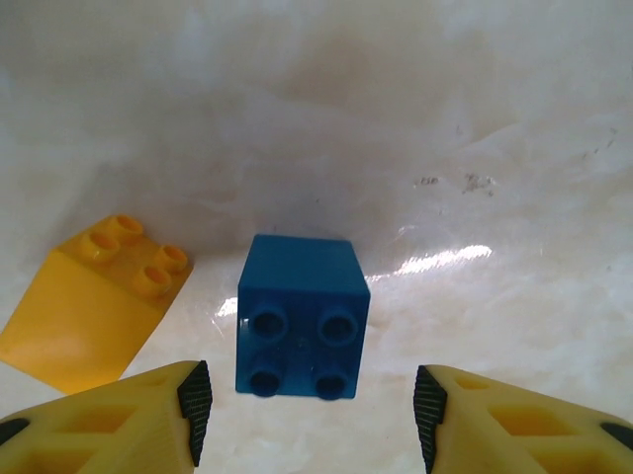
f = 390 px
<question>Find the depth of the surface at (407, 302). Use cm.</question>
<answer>13.6 cm</answer>
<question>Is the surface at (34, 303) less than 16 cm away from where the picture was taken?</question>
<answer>yes</answer>
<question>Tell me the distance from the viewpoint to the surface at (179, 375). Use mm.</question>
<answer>81 mm</answer>
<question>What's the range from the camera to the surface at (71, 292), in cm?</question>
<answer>9.7 cm</answer>
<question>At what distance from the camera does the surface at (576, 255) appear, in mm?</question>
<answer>132 mm</answer>
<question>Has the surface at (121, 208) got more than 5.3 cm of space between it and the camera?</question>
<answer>yes</answer>
